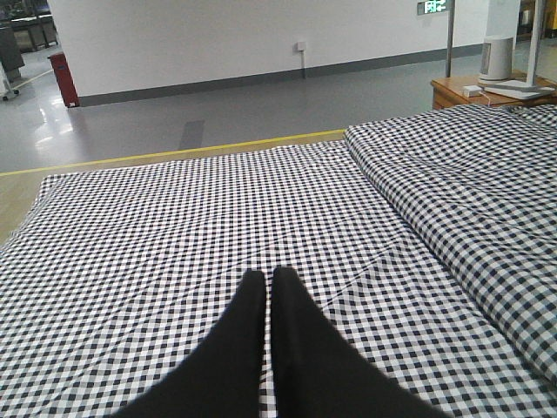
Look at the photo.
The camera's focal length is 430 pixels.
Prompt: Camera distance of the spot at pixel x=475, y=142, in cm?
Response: The camera is 113 cm from the spot at pixel x=475, y=142.

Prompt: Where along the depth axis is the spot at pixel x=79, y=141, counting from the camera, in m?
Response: That's 3.57 m.

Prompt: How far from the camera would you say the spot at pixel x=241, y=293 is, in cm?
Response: That's 10 cm.

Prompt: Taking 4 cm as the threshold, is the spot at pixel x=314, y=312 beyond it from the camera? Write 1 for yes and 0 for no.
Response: 1

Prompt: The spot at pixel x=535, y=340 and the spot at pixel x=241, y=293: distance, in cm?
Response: Somewhere around 63 cm.

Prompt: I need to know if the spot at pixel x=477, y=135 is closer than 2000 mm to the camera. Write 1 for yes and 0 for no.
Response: 1

